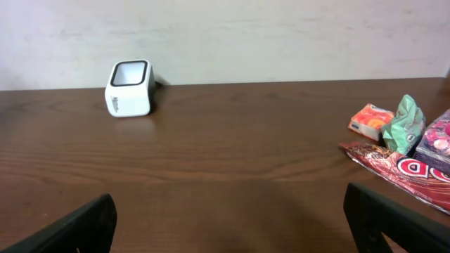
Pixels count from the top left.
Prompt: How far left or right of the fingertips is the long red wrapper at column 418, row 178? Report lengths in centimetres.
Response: 24.7 centimetres right.

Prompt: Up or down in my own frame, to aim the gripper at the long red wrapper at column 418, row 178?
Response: Down.

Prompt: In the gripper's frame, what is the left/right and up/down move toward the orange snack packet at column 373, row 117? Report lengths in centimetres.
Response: 25.7 centimetres right, 7.8 centimetres down.

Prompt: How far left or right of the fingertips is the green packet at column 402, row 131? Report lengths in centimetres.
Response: 26.1 centimetres right.

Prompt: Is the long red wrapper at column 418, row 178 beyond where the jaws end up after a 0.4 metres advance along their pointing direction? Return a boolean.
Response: False

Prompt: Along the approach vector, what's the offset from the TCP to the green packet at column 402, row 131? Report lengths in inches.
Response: About 8.9 inches.

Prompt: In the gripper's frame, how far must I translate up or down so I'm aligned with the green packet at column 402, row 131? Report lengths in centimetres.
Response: 7.3 centimetres down.

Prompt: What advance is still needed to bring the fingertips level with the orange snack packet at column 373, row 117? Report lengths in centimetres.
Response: About 29.2 centimetres.

